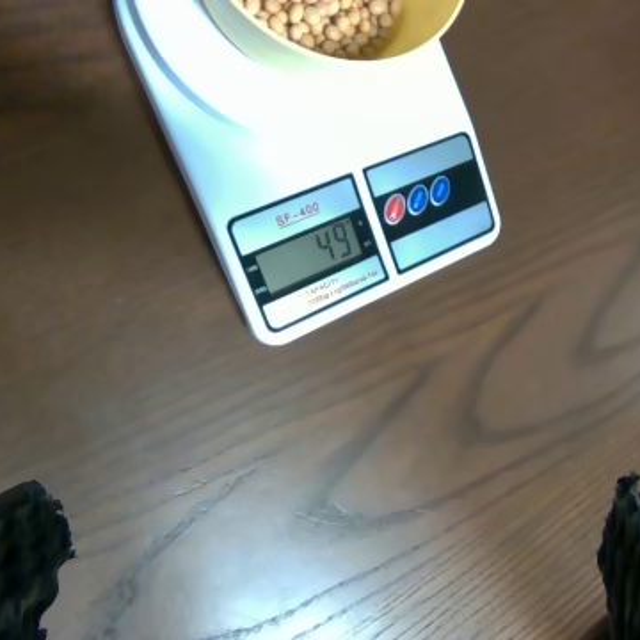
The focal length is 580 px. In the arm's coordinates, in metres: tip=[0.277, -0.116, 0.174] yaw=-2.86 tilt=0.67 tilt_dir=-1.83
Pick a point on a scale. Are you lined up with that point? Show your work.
Scale: at (331, 162)
Where the gripper would land if lowered vertically: (186, 431)
Gap right in the image ≈ 0.059 m
Gap up in the image ≈ 0.127 m
Image right, in the arm's axes = (cos(yaw), sin(yaw)) = (cos(-2.86), sin(-2.86)) = (-0.961, -0.278)
Image up, in the arm's axes = (-sin(yaw), cos(yaw)) = (0.278, -0.961)
Move = gap right · image right + gap up · image up = 0.059 · (-0.961, -0.278) + 0.127 · (0.278, -0.961) = (-0.021, -0.138) m
Target = tip + move = (0.277, -0.116) + (-0.021, -0.138) = (0.256, -0.254) m
Distance to move = √((-0.021)² + (-0.138)²) = 0.140 m
Lined up (within 0.02 m)? 0.140 ≥ 0.02, so no
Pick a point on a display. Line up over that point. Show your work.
Display: at (324, 248)
Where the gripper would land if lowered vertically: (186, 431)
Gap right in the image ≈ 0.058 m
Gap up in the image ≈ 0.086 m
Image right, in the arm's axes = (cos(yaw), sin(yaw)) = (cos(-2.86), sin(-2.86)) = (-0.961, -0.278)
Image up, in the arm's axes = (-sin(yaw), cos(yaw)) = (0.278, -0.961)
Move = gap right · image right + gap up · image up = 0.058 · (-0.961, -0.278) + 0.086 · (0.278, -0.961) = (-0.032, -0.099) m
Target = tip + move = (0.277, -0.116) + (-0.032, -0.099) = (0.245, -0.215) m
Distance to move = √((-0.032)² + (-0.099)²) = 0.104 m
Lined up to begin with (within 0.02 m)? 0.104 ≥ 0.02, so no
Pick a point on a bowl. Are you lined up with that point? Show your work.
Bowl: at (285, 54)
Where the gripper would land if lowered vertically: (186, 431)
Gap right in the image ≈ 0.020 m
Gap up in the image ≈ 0.144 m
Image right, in the arm's axes = (cos(yaw), sin(yaw)) = (cos(-2.86), sin(-2.86)) = (-0.961, -0.278)
Image up, in the arm's axes = (-sin(yaw), cos(yaw)) = (0.278, -0.961)
Move = gap right · image right + gap up · image up = 0.020 · (-0.961, -0.278) + 0.144 · (0.278, -0.961) = (0.021, -0.144) m
Target = tip + move = (0.277, -0.116) + (0.021, -0.144) = (0.298, -0.260) m
Distance to move = √(0.021² + (-0.144)²) = 0.146 m
Lined up (within 0.02 m)? 0.146 ≥ 0.02, so no
